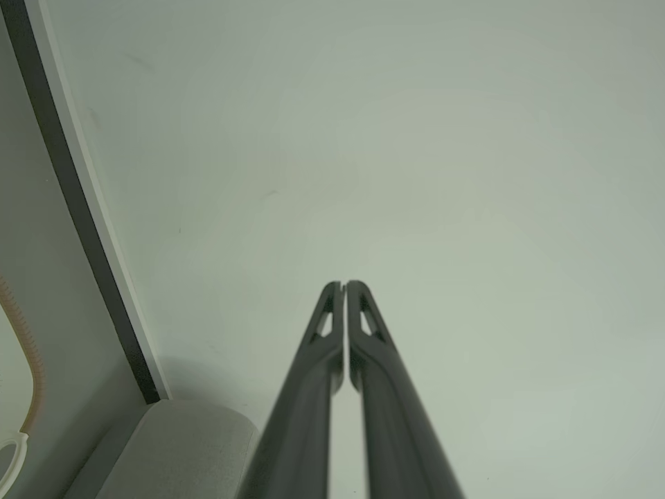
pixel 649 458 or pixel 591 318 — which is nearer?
pixel 591 318

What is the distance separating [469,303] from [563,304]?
0.198 m

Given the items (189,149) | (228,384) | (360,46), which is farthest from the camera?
(228,384)

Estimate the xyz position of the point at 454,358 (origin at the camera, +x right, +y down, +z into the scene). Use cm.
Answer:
(28.3, 25.3, 76.7)

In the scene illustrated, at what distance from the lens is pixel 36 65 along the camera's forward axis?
0.517 metres

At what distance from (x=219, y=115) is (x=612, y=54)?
24.12 inches

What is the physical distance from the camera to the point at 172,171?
59.4 centimetres

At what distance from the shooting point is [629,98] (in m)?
0.520

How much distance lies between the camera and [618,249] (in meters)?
0.631

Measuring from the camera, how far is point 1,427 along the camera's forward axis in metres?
0.358

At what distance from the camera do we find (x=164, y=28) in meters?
0.500

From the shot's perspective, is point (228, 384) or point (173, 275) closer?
point (173, 275)

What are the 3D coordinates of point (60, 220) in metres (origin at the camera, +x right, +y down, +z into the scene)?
(-0.491, -0.052, 0.605)

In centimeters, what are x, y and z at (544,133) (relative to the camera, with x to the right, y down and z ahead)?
(34.9, -19.1, 54.9)

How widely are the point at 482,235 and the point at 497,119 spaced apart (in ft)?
0.672

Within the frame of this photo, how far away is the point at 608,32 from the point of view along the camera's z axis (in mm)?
485

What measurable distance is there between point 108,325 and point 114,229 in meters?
0.233

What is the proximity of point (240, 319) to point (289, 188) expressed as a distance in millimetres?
317

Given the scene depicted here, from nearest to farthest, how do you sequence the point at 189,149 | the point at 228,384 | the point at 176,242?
the point at 189,149 → the point at 176,242 → the point at 228,384

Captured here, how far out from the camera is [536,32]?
1.605 ft

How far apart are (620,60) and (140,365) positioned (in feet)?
3.625

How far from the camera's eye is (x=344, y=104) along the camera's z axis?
53.9 cm
